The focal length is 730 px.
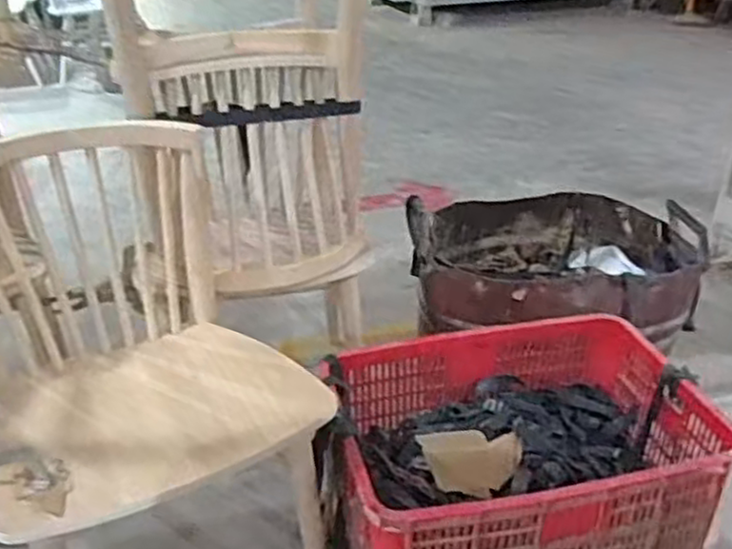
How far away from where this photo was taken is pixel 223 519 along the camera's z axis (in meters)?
1.455

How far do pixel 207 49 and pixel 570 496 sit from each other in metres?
0.925

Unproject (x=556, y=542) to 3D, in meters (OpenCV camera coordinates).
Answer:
(0.287, 0.405, 1.086)

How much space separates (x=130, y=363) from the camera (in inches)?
46.94

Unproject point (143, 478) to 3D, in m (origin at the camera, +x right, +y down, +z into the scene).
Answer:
(-0.282, 0.258, 0.912)

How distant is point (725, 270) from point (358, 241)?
4.706ft

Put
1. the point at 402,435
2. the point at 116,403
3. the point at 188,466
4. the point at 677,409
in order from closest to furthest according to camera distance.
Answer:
1. the point at 188,466
2. the point at 116,403
3. the point at 677,409
4. the point at 402,435

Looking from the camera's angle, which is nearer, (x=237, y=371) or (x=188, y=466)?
(x=188, y=466)

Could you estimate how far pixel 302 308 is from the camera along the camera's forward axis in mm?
2119

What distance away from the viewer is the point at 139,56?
1170 millimetres

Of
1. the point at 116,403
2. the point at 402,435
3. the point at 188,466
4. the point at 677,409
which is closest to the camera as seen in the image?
the point at 188,466

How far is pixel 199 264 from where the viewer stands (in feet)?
4.109

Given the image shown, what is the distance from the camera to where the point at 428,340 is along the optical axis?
137.6cm

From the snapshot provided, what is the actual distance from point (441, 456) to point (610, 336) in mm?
463

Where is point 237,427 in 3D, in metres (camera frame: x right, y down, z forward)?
(-0.180, 0.215, 1.014)

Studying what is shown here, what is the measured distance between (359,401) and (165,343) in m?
0.383

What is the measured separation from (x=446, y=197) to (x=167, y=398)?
6.462 feet

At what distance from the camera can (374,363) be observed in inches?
53.73

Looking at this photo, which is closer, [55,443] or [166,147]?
[55,443]

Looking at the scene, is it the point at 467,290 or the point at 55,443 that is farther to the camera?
the point at 467,290

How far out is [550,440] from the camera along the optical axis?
1.242m

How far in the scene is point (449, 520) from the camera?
3.262 ft

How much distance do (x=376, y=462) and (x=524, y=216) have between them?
0.931m
